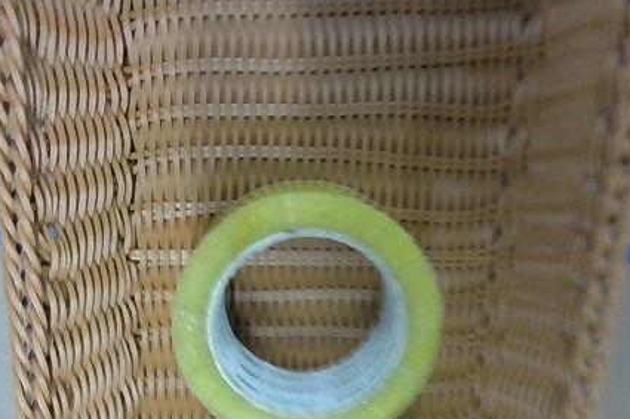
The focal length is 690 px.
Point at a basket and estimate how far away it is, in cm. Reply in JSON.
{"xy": [475, 95], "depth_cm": 30.6}
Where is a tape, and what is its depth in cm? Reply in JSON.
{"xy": [326, 406], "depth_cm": 30.0}
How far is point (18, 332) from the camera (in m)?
0.281
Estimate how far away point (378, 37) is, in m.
0.299
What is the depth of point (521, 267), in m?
0.312
